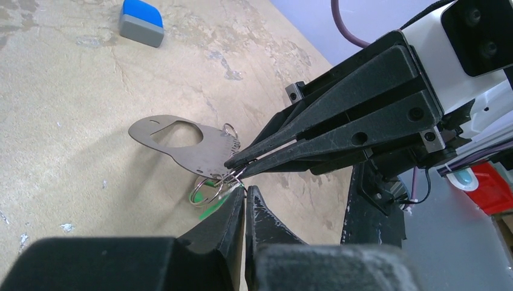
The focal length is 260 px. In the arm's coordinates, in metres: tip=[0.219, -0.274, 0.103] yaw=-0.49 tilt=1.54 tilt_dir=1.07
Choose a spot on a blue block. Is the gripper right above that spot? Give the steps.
Blue block: at (141, 21)
Where the gripper would land: (185, 242)
Error right in the picture ≈ -0.105 m
Error up in the picture ≈ 0.209 m
Picture right, in the arm's axes = (cos(yaw), sin(yaw)) = (cos(-0.49), sin(-0.49)) = (0.882, -0.471)
Picture up, in the arm's axes = (-sin(yaw), cos(yaw)) = (0.471, 0.882)
Move = error right * picture right + error up * picture up = -0.105 * (0.882, -0.471) + 0.209 * (0.471, 0.882) = (0.006, 0.234) m
New position = tip + move = (0.219, -0.274) + (0.006, 0.234) = (0.225, -0.040) m
Length of the move = sqrt(0.006^2 + 0.234^2) = 0.234 m
Lined up (within 0.02 m)? 0.234 >= 0.02, so no
